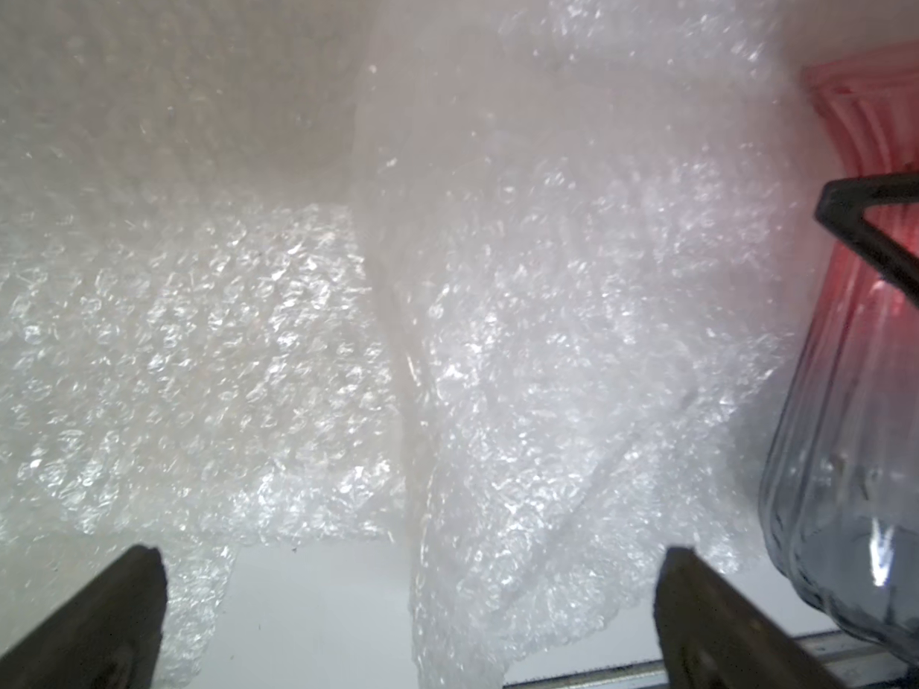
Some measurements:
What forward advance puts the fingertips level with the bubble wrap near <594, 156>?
5.7 inches
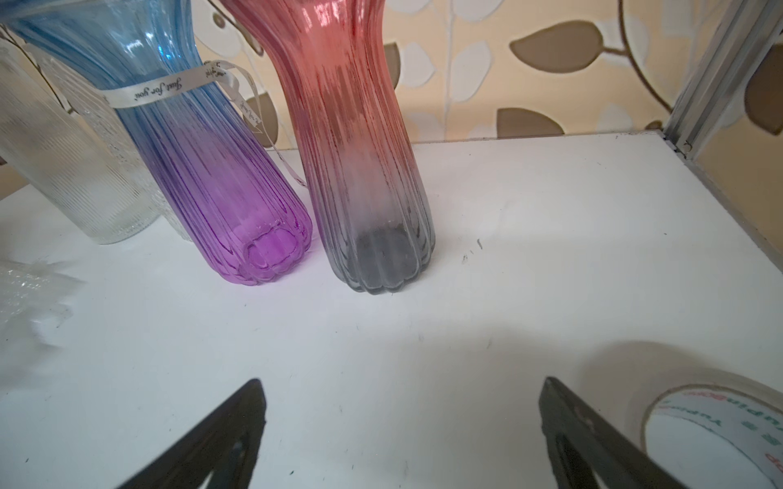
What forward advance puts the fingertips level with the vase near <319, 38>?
3.8 inches
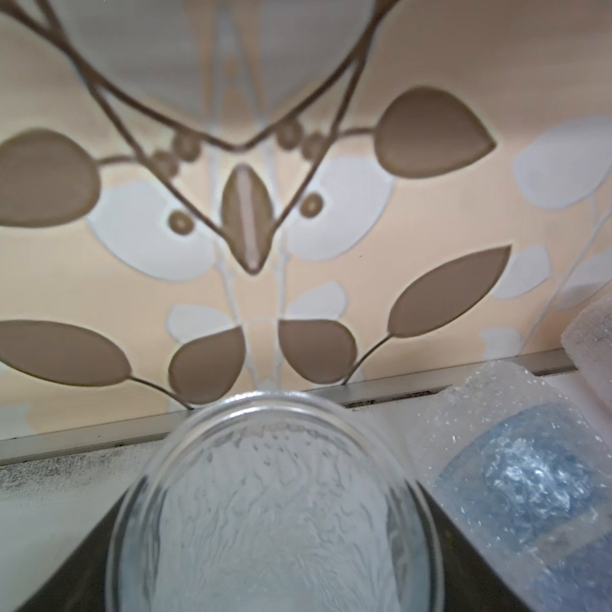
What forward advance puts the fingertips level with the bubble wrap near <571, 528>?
1.5 inches
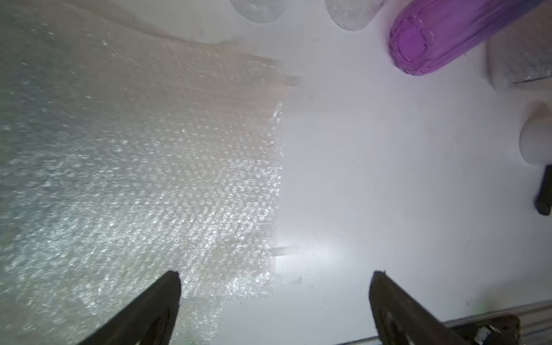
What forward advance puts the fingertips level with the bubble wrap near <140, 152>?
6.1 inches
